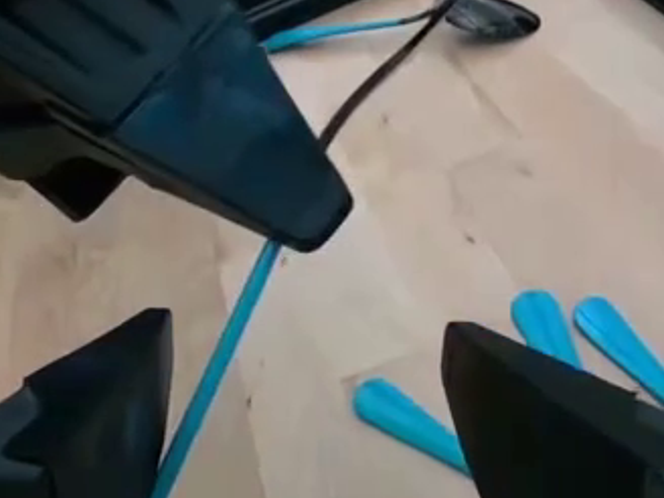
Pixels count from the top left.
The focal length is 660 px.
[request] Project the fingertip-to-blue handle near column 387, row 409 vector onto the approach axis: how long is it, in meters? Return JSON.
[reply] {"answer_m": 0.142}
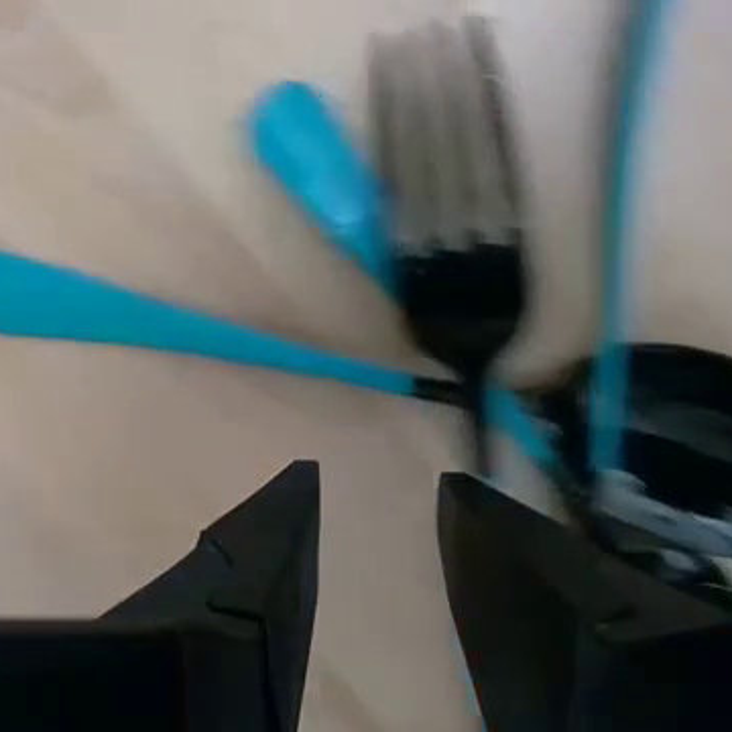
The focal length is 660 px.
[request] Project the fingertip-to-blue handle near column 308, row 153 vector onto the approach axis: how long is it, in meters? Return JSON.
[reply] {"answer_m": 0.044}
